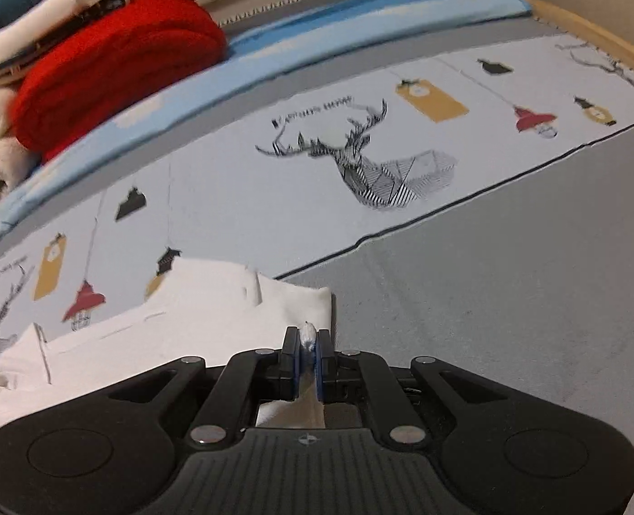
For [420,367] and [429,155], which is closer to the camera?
[420,367]

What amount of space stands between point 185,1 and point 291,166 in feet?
2.140

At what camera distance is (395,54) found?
20.39 inches

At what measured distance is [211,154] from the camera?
44.4 cm

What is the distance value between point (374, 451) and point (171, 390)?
50 millimetres

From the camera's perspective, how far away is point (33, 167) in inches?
25.74

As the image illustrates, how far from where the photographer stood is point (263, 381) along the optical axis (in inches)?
3.65

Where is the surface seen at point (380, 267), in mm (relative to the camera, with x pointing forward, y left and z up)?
(274, -51, -8)

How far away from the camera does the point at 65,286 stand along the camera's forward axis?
36.0cm

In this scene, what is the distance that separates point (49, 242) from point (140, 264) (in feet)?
0.869

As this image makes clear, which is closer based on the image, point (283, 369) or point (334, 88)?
point (283, 369)

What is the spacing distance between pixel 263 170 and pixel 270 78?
27.5 cm

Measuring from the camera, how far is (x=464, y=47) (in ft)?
1.624

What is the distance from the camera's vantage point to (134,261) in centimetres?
35.3

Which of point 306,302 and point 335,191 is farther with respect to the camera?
point 335,191

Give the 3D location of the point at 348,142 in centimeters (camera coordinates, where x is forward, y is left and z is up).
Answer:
(38.3, -3.8, 13.5)

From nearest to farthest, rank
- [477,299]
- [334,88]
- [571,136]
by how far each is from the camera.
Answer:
[477,299], [571,136], [334,88]

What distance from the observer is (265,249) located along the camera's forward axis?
0.315 meters

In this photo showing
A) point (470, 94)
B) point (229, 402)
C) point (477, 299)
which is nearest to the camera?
point (229, 402)

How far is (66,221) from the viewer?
459 mm

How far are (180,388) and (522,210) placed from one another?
12.19 inches

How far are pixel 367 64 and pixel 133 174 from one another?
0.430 m

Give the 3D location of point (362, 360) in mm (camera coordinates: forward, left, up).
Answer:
(98, -14, -31)
